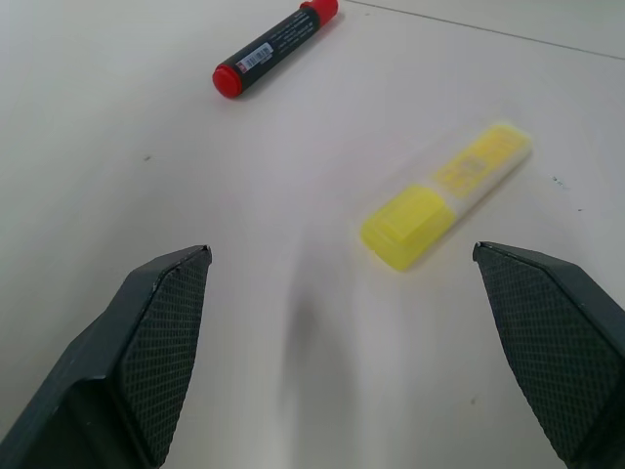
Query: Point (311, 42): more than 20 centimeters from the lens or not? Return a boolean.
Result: true
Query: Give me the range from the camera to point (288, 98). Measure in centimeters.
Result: 22.0 centimeters
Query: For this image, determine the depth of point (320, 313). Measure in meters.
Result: 0.144 meters
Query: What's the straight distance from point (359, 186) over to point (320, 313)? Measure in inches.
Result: 2.7 inches
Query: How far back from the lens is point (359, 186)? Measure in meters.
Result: 0.183 meters
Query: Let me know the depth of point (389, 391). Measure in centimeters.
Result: 12.8 centimeters
